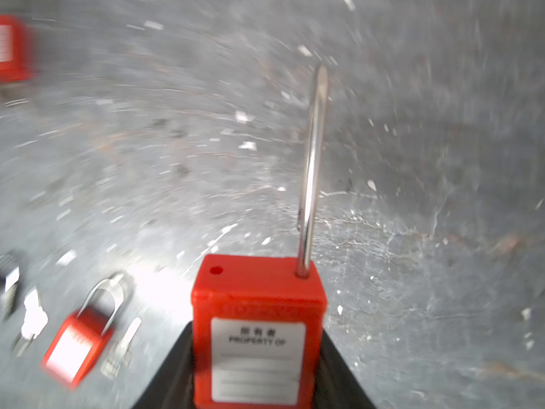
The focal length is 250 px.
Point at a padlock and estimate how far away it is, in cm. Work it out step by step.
Pixel: (85, 333)
Endpoints: (68, 316), (109, 341)
Apparent size = sqrt((109 - 68)**2 + (341 - 316)**2) = 48 px
Real size ~ 4.0 cm
Distance = focal length * real size / apparent size = 250 * 4.0 / 48 = 20.8 cm
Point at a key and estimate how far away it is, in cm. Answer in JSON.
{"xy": [117, 359], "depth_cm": 23.4}
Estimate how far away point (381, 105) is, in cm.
21.4
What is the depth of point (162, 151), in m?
0.228
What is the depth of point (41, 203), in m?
0.237
